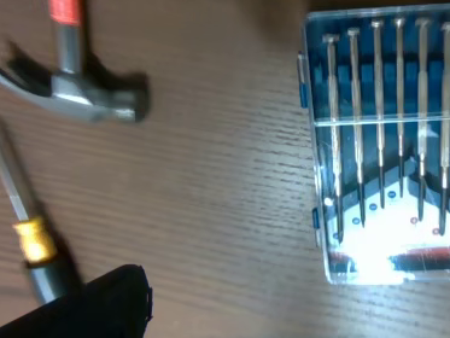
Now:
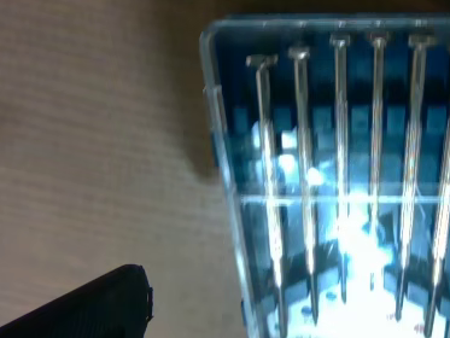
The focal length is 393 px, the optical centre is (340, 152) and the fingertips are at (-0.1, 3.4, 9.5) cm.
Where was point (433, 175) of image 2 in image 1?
[437, 106]
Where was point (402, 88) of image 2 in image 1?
[414, 51]
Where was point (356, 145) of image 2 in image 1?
[388, 89]
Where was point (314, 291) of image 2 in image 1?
[362, 201]
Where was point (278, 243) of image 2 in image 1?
[338, 160]
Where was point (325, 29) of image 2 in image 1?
[368, 16]
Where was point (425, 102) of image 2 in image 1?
[428, 59]
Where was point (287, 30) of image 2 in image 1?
[346, 18]
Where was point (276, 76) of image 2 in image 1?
[339, 47]
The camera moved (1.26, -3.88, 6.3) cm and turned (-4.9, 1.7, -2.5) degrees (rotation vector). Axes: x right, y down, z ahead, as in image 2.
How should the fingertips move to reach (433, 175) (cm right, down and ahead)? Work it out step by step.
Same point in image 1: (437, 106)
Lens distortion: small
Without the rotation = (437, 106) rotated by (4.9, -1.7, 2.5) degrees = (429, 76)
Parallax in y = 76 - 175 = -99 px
Pixels from centre = 76 - 152 = -76 px
Depth = (focal length · move down - pixels from centre · move ahead) / parallax = (393 · (-3.88) - (-76) · 6.3) / (-99) = (-1524.84 - (-478.8)) / (-99) = -1046.04 / (-99) = 10.6 cm
Right of the camera = (x - centre x) · depth / focal length = (433 - 340) · 10.6 / 393 = 2.5 cm
Down from the camera = (y - centre y) · depth / focal length = (175 - 152) · 10.6 / 393 = 0.6 cm
Offset = (right, down, depth) - fingertips = (2.5, 0.6, 10.6) - (-0.1, 3.4, 9.5) = (2.6, -2.8, 1.1) cm
Between the fingers? no
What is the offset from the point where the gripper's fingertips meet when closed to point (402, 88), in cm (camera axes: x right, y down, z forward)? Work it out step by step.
Same point in image 1: (414, 51)
Lens distortion: small
Without the rotation = (414, 51) rotated by (4.9, -1.7, 2.5) degrees = (409, 18)
Parallax in y = 18 - 88 = -70 px
Pixels from centre = 18 - 152 = -134 px
Depth = (focal length · move down - pixels from centre · move ahead) / parallax = (393 · (-3.88) - (-134) · 6.3) / (-70) = (-1524.84 - (-844.2)) / (-70) = -680.64 / (-70) = 9.7 cm
Right of the camera = (x - centre x) · depth / focal length = (402 - 340) · 9.7 / 393 = 1.5 cm
Down from the camera = (y - centre y) · depth / focal length = (88 - 152) · 9.7 / 393 = -1.6 cm
Offset = (right, down, depth) - fingertips = (1.5, -1.6, 9.7) - (-0.1, 3.4, 9.5) = (1.6, -5.0, 0.2) cm
Between the fingers? no
